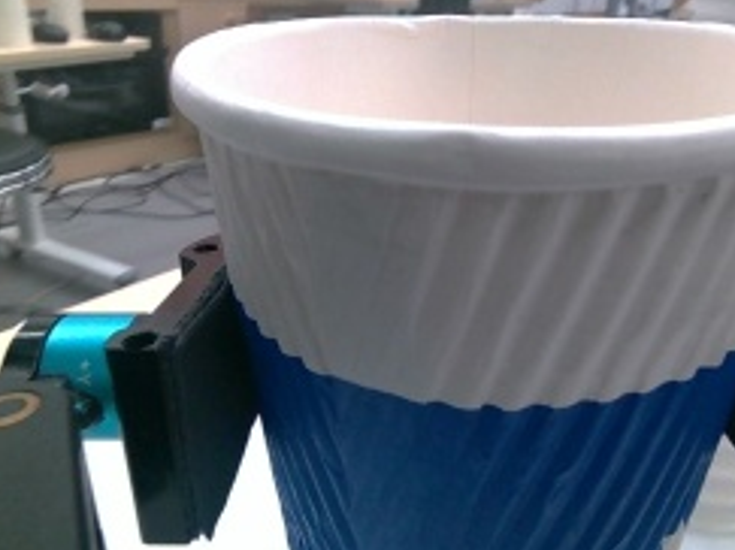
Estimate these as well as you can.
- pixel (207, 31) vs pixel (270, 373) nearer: pixel (270, 373)
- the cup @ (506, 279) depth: 2.2 in
